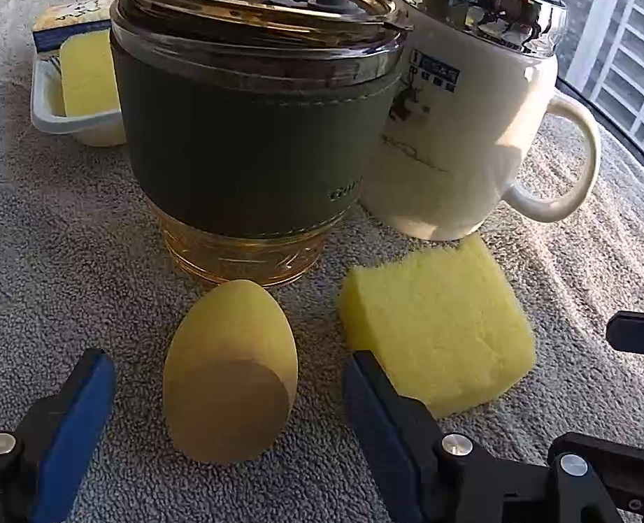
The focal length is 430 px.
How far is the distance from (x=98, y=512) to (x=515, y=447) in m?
0.146

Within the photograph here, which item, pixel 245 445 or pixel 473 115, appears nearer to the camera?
pixel 245 445

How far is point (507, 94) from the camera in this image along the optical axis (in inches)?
5.62

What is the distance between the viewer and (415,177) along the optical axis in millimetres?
177

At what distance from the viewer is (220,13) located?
0.080 m

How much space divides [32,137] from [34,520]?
221 millimetres

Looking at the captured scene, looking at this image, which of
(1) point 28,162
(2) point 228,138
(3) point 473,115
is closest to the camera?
(2) point 228,138

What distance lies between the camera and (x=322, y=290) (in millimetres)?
173

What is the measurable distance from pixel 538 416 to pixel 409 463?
107 mm

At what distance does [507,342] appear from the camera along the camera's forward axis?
142 mm

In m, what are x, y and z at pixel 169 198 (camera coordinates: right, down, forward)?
(-0.044, -0.019, 0.120)

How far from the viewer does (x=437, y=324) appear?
0.140 metres

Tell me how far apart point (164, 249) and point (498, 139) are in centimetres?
14.4

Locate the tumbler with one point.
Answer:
[251,116]

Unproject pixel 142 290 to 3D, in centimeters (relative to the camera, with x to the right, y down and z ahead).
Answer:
(-6.7, 1.1, 15.3)

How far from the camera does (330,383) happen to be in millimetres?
148

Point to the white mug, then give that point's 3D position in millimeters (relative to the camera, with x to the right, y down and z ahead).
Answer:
(461, 109), at (54, -55, 149)

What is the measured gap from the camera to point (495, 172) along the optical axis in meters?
0.172

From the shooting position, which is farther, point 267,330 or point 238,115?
point 267,330
